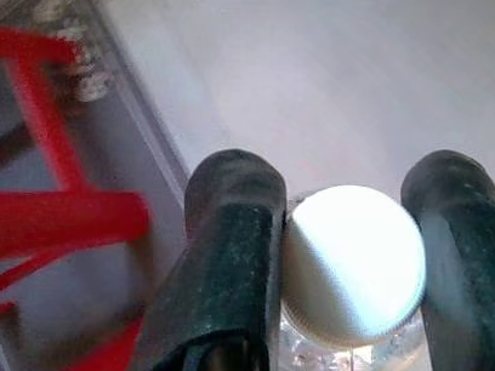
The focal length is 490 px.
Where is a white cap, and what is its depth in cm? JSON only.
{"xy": [352, 281], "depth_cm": 7.8}
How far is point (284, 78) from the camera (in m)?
0.694
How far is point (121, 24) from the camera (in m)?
0.768
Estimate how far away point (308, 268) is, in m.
0.080
